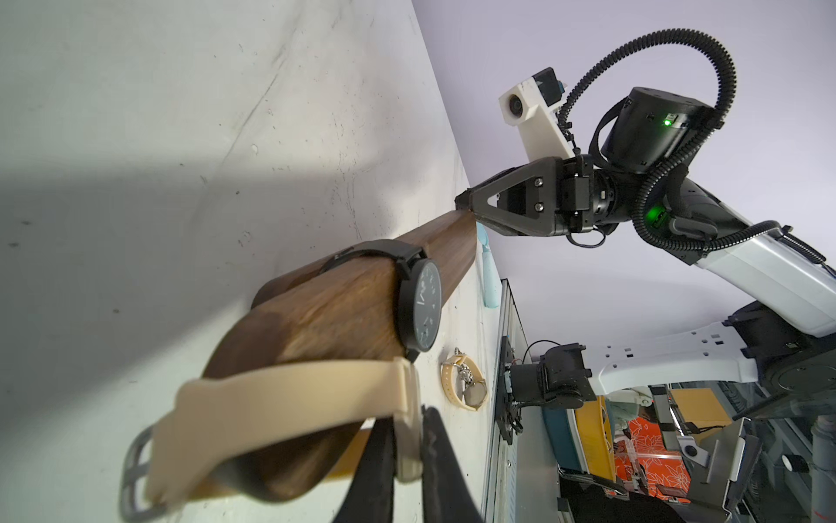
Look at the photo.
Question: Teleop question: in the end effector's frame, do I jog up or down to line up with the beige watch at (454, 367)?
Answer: down

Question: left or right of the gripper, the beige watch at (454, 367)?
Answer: right

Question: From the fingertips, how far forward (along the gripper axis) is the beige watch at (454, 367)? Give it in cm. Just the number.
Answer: 19.6

